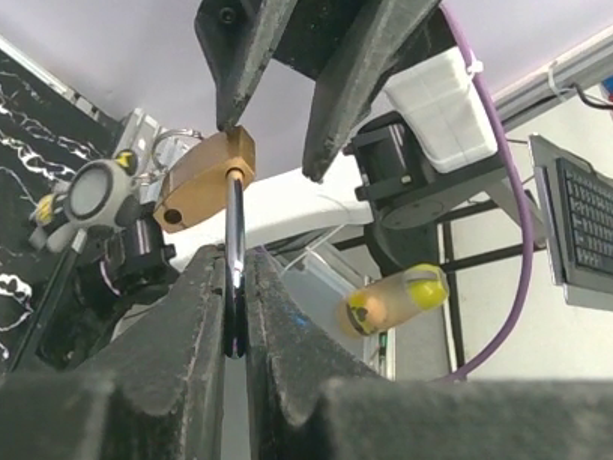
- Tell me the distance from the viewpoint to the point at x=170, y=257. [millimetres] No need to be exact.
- 598 mm
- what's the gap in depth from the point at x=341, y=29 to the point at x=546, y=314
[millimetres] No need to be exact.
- 2516 mm
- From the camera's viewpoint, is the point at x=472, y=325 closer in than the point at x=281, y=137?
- nope
